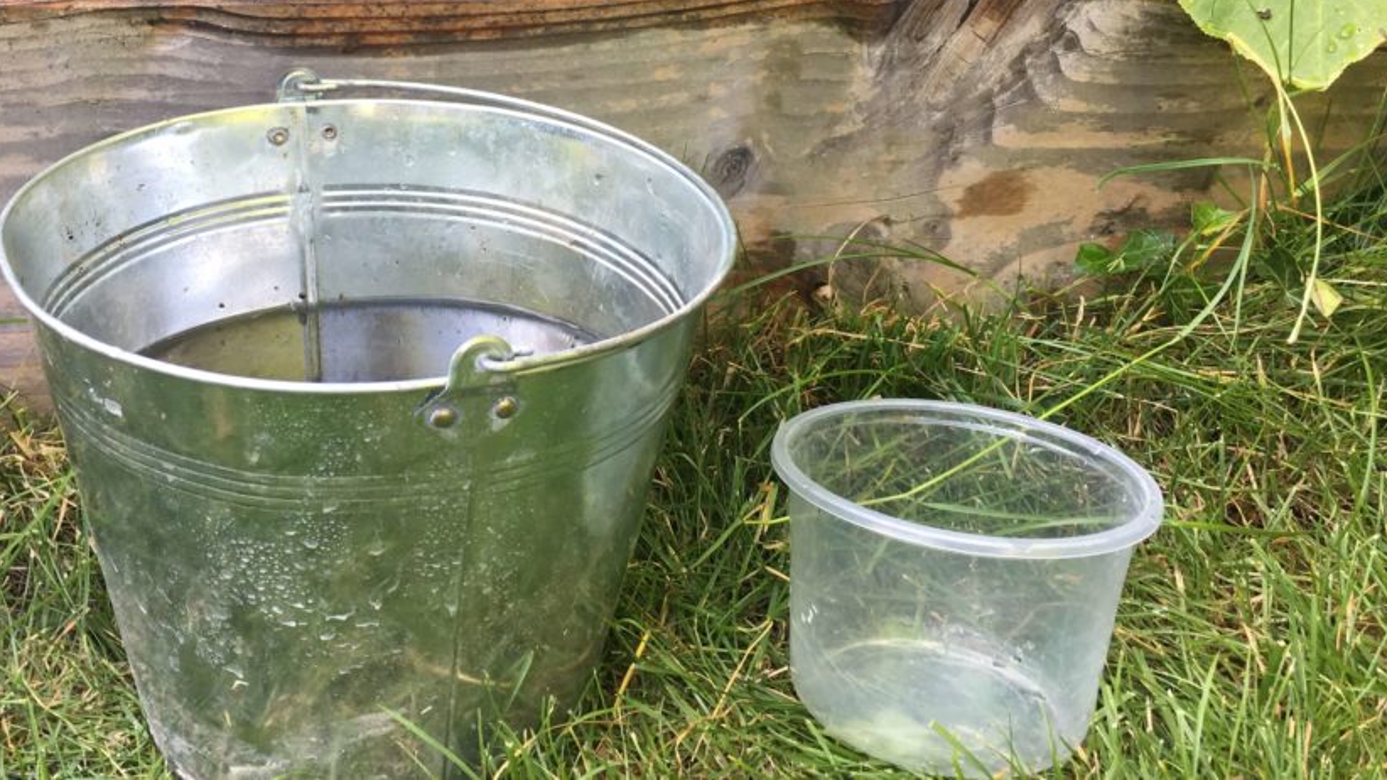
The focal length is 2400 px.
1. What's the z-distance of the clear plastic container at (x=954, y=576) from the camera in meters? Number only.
1.117
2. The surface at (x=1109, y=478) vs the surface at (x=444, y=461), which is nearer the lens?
surface at (x=444, y=461)
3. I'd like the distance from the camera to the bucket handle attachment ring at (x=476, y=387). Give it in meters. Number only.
0.928
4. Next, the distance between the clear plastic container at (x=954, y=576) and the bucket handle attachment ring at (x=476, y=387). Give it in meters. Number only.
0.304
